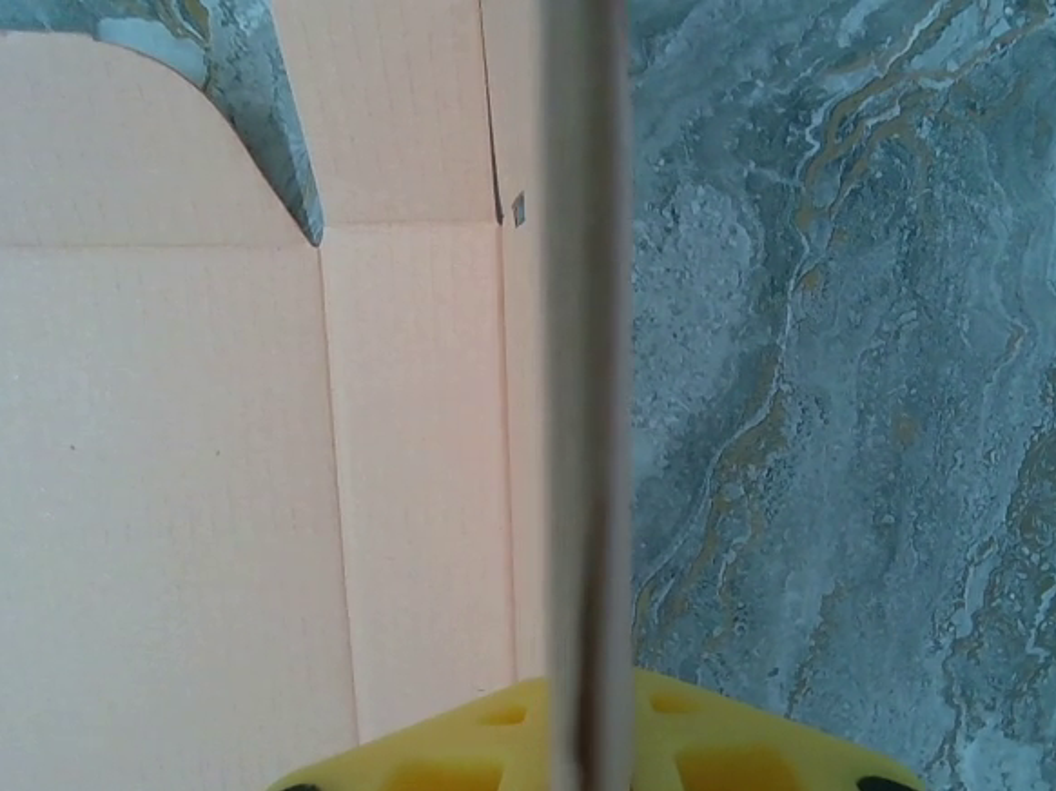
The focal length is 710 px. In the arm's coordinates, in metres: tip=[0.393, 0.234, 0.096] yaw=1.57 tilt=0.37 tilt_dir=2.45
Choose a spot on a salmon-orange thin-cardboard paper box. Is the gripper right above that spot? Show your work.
Salmon-orange thin-cardboard paper box: at (273, 552)
Spot straight below the gripper: (508, 541)
Gap right in the image ≈ -0.052 m
Gap up in the image ≈ 0.001 m
Image right, in the arm's axes = (cos(yaw), sin(yaw)) = (cos(1.57), sin(1.57)) = (0.001, 1.000)
Image up, in the arm's axes = (-sin(yaw), cos(yaw)) = (-1.000, 0.001)
Move = gap right × image right + gap up × image up = -0.052 × (0.001, 1.000) + 0.001 × (-1.000, 0.001) = (-0.001, -0.052) m
New position = tip + move = (0.393, 0.234) + (-0.001, -0.052) = (0.392, 0.182) m
Length of the move = √((-0.001)² + (-0.052)²) = 0.052 m
Lined up (within 0.02 m)? 0.052 ≥ 0.02, so no
